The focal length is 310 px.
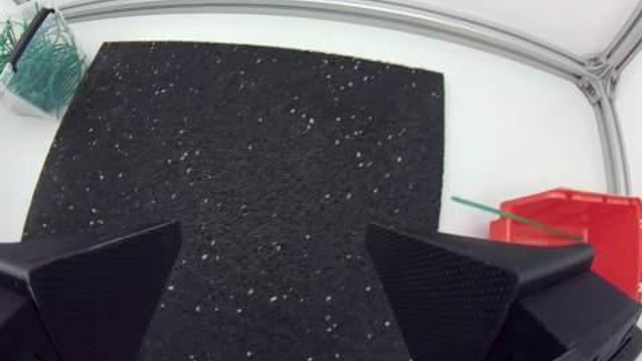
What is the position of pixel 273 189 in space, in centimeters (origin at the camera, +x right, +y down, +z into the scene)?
(-5.5, 1.1, 34.9)

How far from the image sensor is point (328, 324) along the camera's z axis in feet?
1.003

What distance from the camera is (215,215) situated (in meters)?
0.340

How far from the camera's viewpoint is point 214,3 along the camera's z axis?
439 mm

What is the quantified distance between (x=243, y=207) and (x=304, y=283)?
0.111 meters

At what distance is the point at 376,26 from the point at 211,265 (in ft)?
1.375

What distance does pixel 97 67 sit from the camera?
0.412m

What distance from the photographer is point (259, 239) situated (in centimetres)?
33.2

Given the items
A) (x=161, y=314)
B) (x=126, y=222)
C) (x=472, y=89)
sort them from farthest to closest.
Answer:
(x=472, y=89), (x=126, y=222), (x=161, y=314)

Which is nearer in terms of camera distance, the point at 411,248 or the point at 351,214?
the point at 411,248

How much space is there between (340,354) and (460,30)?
0.477 m

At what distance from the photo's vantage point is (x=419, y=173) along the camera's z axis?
1.160 feet

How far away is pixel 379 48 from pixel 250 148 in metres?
0.245

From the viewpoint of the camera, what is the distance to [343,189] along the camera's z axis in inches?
13.72

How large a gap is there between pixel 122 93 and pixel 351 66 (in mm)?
354

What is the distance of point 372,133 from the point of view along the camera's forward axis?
368 mm

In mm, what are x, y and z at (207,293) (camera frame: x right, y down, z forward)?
(-124, 131, 313)

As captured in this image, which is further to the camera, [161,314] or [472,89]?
[472,89]

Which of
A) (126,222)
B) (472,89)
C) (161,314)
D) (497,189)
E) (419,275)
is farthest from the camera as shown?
(472,89)

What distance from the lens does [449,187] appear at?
0.359 meters

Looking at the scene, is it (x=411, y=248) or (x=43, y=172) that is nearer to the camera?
(x=411, y=248)

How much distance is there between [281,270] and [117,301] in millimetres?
262

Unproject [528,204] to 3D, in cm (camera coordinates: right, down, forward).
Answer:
(21.7, 3.0, 26.3)
